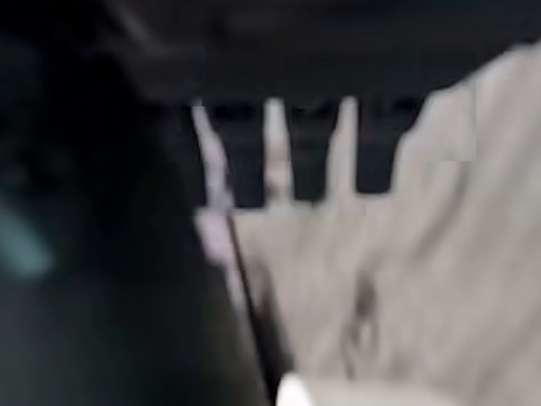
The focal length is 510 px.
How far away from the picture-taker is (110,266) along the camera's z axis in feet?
0.217

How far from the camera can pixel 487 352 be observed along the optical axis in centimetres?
118.7

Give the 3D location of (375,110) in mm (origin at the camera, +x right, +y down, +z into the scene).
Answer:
(27, -24, 132)

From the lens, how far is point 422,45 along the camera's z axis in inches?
2.67

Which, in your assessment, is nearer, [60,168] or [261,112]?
[60,168]

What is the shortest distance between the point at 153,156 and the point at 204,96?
0.058ft

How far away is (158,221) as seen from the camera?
0.233 ft

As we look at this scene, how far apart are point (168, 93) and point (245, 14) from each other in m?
0.022

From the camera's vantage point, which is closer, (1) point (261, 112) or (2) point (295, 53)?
(2) point (295, 53)

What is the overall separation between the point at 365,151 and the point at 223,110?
0.201 feet

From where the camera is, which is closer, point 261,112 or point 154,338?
point 154,338

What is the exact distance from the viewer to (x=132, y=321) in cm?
6.9

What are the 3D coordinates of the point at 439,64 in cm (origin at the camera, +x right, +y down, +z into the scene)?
(2.4, -2.0, 7.1)

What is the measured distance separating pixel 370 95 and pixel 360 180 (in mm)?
97

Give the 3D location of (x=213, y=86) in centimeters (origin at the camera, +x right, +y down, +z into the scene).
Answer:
(-0.9, -1.8, 7.9)

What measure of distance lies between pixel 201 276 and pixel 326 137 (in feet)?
0.287

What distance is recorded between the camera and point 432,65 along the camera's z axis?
71 mm

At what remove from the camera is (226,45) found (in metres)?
0.067

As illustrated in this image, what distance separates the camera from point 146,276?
70 millimetres

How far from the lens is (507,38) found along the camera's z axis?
0.068 meters
